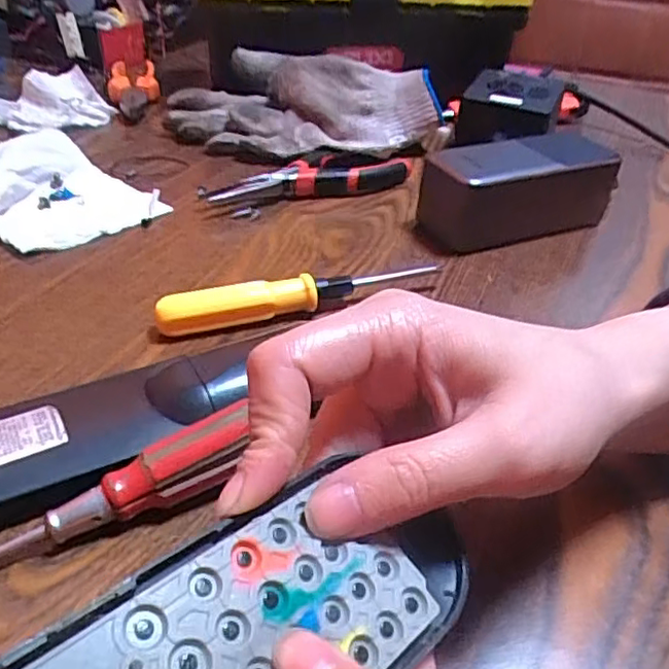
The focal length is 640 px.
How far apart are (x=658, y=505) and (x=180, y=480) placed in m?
0.188

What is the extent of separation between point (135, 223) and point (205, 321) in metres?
0.130

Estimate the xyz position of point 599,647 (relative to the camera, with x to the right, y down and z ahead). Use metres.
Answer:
(0.086, 0.101, 0.207)

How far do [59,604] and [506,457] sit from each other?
0.153 m

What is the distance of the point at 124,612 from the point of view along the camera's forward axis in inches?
4.82

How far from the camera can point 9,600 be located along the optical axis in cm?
20.6

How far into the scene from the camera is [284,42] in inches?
21.57

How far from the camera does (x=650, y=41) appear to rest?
1.098 metres

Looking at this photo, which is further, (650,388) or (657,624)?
(657,624)

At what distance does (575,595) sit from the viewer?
0.222 metres

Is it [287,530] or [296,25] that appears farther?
[296,25]

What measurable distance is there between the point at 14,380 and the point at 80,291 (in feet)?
0.251

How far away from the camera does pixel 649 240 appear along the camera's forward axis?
44.1cm

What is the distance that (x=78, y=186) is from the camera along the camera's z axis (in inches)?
17.46

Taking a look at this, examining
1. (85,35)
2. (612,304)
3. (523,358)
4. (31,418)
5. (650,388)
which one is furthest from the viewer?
(85,35)

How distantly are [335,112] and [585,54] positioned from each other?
0.758 metres

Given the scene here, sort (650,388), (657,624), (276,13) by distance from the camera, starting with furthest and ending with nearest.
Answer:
(276,13) > (657,624) > (650,388)

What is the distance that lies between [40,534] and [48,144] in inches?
12.67

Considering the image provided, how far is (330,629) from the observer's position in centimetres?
13.9

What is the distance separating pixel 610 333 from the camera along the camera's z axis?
0.687 feet

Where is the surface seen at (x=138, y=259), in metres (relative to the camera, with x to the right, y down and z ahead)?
(-0.116, -0.044, 0.377)

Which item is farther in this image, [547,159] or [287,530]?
[547,159]

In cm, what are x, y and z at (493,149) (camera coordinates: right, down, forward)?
(10.5, -12.2, 42.3)
